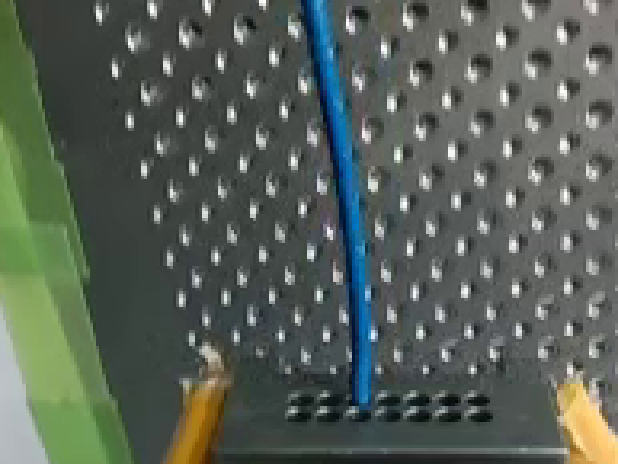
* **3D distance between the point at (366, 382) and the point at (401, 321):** 28 cm
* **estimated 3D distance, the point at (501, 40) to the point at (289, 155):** 9 cm
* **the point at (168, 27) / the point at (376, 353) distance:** 16 cm
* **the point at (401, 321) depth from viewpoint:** 39 cm
